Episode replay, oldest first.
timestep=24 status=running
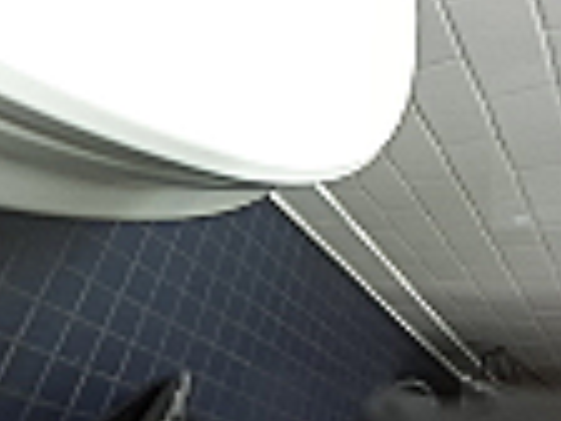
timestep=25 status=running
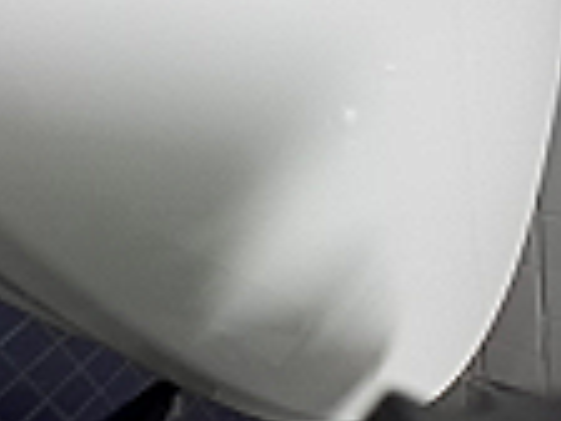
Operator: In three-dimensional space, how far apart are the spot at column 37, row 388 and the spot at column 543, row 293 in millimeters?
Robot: around 615 millimetres
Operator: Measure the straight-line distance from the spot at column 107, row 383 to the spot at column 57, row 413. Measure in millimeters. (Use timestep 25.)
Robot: around 72 millimetres
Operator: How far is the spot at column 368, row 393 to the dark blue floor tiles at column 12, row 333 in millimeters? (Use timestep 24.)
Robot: around 888 millimetres
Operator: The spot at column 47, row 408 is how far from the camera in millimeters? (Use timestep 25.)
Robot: around 533 millimetres
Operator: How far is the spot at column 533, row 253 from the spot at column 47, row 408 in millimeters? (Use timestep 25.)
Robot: around 606 millimetres
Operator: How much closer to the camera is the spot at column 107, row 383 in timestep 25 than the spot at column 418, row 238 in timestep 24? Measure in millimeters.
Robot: 325 millimetres
